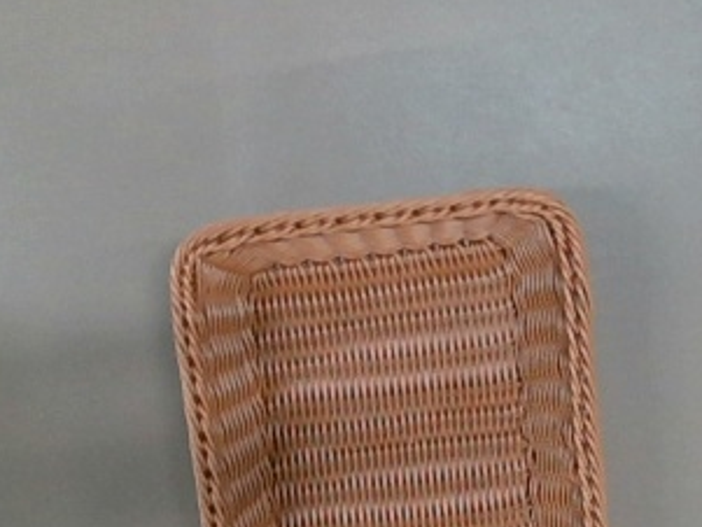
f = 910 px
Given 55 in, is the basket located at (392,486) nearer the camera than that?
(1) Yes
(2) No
(1)
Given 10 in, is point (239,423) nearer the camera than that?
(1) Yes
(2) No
(2)
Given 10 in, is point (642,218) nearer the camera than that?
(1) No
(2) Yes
(1)
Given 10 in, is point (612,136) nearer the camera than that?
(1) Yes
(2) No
(2)
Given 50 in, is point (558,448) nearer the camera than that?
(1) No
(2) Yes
(2)
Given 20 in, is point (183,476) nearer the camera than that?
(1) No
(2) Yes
(1)
